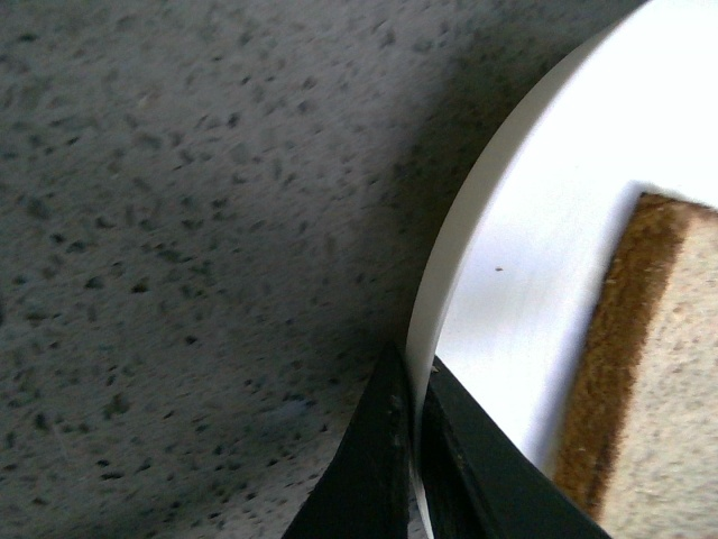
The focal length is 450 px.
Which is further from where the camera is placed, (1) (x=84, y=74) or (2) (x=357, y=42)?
(2) (x=357, y=42)

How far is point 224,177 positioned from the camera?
0.253 ft

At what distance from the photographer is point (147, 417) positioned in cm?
8.0

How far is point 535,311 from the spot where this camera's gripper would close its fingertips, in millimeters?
39

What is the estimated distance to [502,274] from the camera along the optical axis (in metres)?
0.11

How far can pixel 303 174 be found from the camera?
0.08m

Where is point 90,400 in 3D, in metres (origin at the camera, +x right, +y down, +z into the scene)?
(-0.045, 0.021, 0.074)

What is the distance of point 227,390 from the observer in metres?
0.09

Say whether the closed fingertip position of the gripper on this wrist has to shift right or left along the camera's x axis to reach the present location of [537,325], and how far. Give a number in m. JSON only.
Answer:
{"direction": "right", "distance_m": 0.036}

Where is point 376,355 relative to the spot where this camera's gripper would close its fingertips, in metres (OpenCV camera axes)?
(-0.006, 0.000, 0.001)

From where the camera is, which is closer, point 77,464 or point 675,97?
point 77,464

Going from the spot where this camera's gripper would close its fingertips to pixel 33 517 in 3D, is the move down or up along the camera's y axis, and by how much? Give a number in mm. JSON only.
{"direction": "down", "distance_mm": 22}

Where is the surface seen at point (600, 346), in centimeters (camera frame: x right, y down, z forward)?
(6.6, 1.9, 12.1)

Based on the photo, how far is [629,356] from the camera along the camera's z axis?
0.12m

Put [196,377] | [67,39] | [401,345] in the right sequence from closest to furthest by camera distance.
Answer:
1. [67,39]
2. [196,377]
3. [401,345]

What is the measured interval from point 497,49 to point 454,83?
0.050ft

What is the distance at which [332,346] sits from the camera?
3.80 inches

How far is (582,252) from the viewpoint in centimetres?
11.7

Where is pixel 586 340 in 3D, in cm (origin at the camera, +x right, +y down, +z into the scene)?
(6.3, 1.8, 12.4)

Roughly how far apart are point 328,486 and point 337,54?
0.07m

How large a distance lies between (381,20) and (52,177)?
64mm

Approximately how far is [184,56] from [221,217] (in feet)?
0.09

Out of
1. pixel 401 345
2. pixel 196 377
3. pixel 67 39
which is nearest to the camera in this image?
pixel 67 39

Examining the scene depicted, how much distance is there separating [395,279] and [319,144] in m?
0.03

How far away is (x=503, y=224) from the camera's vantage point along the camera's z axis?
4.11 inches

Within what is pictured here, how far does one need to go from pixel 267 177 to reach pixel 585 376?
3.98 inches

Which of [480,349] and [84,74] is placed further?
[480,349]
